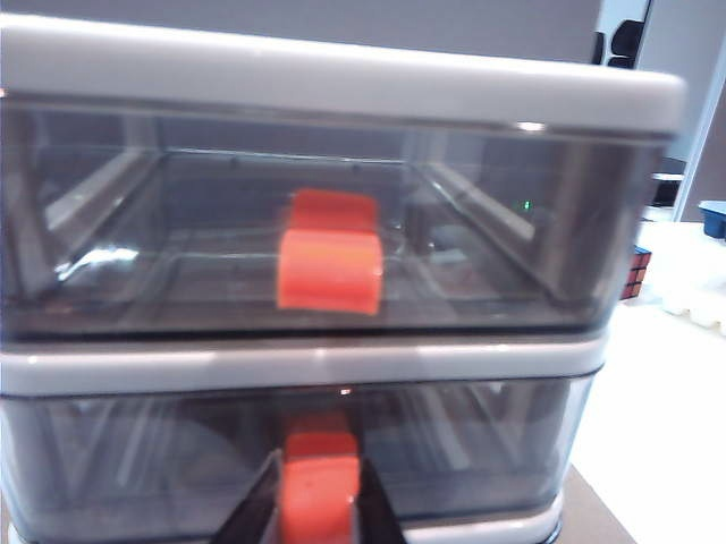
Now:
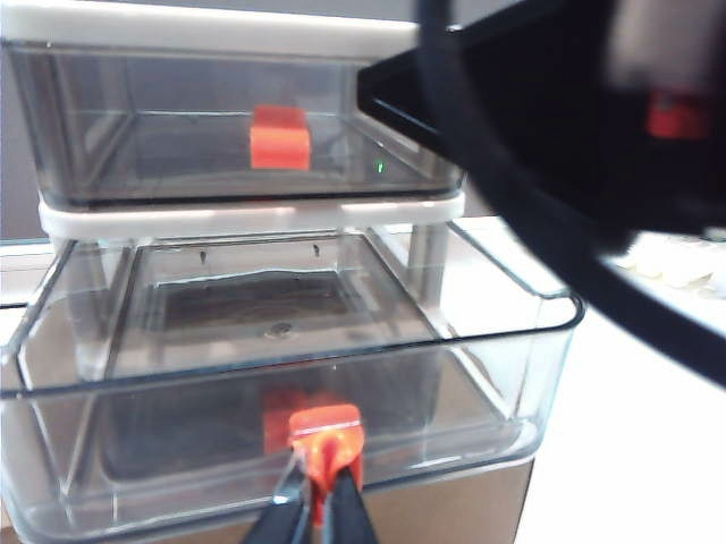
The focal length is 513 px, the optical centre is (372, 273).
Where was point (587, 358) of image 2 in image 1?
[658, 434]
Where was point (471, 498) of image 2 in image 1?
out of view
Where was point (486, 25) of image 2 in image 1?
moved
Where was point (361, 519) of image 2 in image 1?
on the gripper
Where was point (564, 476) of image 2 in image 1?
out of view
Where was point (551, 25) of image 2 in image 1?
out of view
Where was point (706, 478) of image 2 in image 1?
out of view
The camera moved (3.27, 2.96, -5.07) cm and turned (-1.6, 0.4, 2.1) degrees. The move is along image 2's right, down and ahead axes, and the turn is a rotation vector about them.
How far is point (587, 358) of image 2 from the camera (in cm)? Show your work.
Same point in image 1: (658, 434)
Lens distortion: small
With the camera's turn undone = (658, 434) rotated by (1.6, -0.4, -2.1) degrees = (656, 407)
Parallax in x = 656 - 587 = 69 px
Pixels from centre = 656 - 372 = 284 px
Depth = (focal length · move right - pixels from centre · move ahead) / parallax = (513 · 3.27 - 284 · (-5.07)) / 69 = (1677.51 - (-1439.88)) / 69 = 3117.39 / 69 = 45.2 cm
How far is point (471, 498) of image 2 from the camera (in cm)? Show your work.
Same point in image 1: out of view, so can't triangulate
Depth ≈ 23.5 cm
